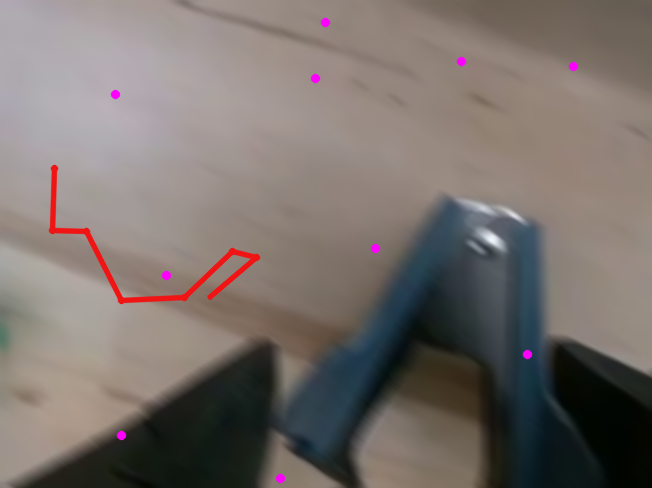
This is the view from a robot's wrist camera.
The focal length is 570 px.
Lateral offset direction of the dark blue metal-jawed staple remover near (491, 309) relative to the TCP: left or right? right
